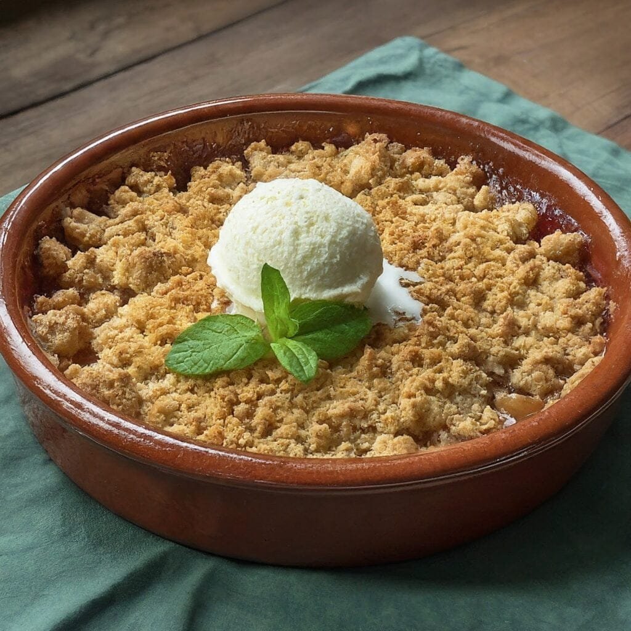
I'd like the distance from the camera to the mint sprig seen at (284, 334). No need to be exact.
0.44 metres

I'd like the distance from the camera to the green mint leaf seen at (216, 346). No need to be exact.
0.44 metres

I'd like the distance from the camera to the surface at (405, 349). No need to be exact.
0.45 metres

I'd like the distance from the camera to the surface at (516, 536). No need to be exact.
0.44 metres

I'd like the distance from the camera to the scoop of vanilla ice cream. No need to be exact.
0.45 metres

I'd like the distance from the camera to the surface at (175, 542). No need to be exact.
0.43 metres

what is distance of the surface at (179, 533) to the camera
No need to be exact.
0.43 metres

